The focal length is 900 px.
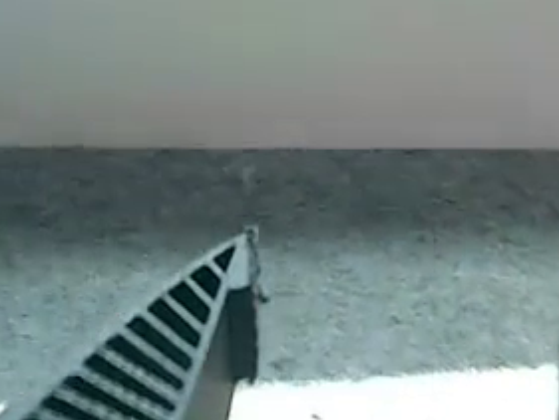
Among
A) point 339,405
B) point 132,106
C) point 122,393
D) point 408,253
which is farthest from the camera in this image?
point 132,106

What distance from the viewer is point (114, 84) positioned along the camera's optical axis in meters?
0.480

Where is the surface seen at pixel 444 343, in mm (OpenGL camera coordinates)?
(72, -58, -397)

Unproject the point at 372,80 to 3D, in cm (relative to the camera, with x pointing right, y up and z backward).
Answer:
(5.4, 7.5, -51.4)

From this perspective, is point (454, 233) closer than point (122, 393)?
No

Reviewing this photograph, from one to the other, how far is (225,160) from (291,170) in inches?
1.46

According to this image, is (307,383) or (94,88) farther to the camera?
(94,88)

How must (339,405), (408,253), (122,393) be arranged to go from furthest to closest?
(408,253) → (339,405) → (122,393)

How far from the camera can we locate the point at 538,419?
14.40 inches

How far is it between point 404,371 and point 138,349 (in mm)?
282

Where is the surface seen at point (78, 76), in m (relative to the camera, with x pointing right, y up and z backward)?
(-0.106, 0.070, -0.472)

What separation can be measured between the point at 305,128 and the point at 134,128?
0.324ft

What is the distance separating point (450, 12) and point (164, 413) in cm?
43.4

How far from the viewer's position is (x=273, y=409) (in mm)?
351

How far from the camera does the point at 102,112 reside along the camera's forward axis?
487 millimetres

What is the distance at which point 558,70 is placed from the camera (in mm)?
540

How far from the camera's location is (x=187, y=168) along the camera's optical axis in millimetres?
489

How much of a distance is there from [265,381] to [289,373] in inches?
0.45

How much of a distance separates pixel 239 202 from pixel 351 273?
7.5 centimetres

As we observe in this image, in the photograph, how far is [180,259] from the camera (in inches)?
16.56

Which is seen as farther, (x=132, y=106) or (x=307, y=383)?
(x=132, y=106)

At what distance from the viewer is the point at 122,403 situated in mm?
101

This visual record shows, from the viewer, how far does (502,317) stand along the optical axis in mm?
418
